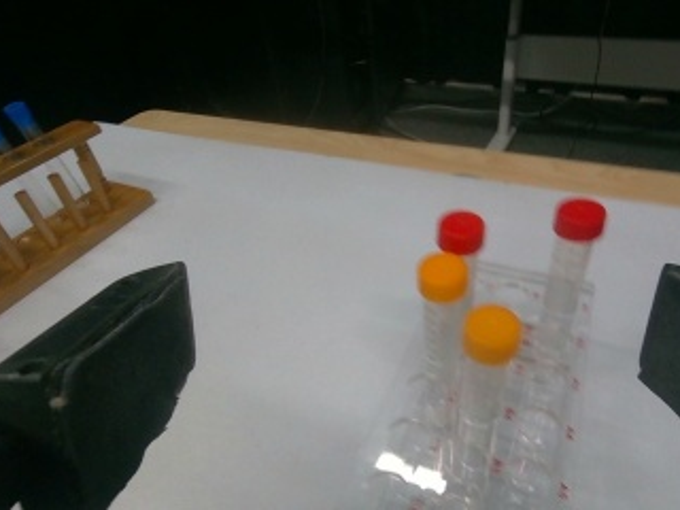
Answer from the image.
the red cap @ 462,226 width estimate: 19 millimetres.
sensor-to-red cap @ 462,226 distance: 199 millimetres.
